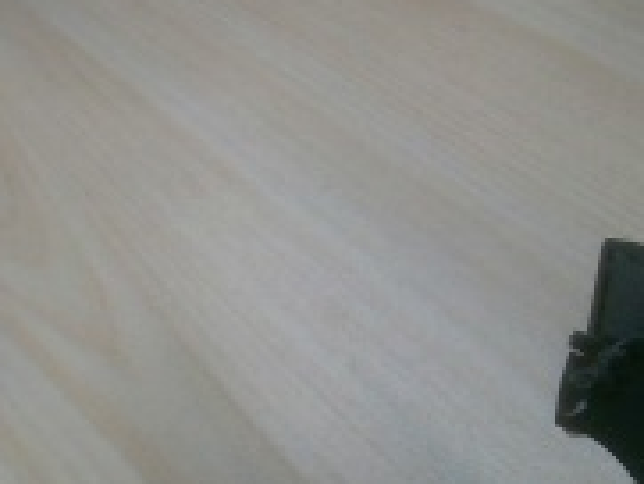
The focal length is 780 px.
> Estimate the camera's range to the point at (378,62). Use millimeters.
196 millimetres
> Can you tell how far the point at (218,357) is from the camera? Use millimeters.
148 millimetres
> Give me the depth of the point at (510,137). Use millimeters.
178 millimetres
